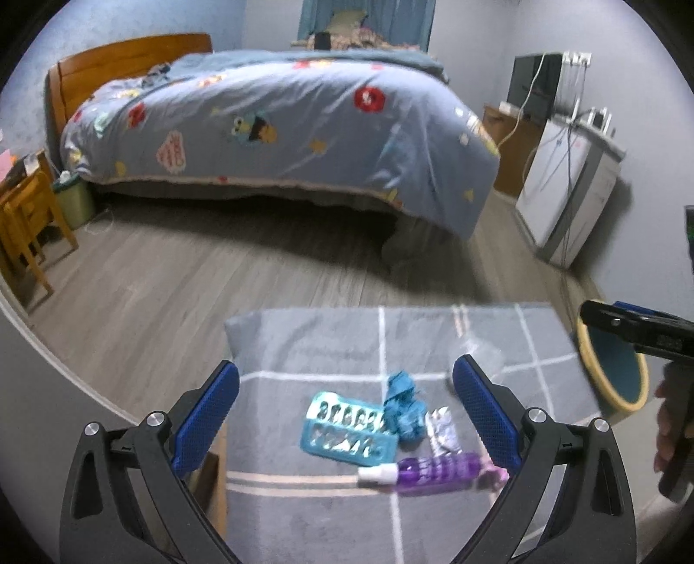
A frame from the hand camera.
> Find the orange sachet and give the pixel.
orange sachet not visible
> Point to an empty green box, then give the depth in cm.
not in frame
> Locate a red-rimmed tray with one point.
not in frame
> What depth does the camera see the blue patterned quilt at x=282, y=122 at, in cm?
around 58.6 cm
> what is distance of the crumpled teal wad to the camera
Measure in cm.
around 25.0 cm
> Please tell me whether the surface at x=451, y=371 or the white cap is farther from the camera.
the surface at x=451, y=371
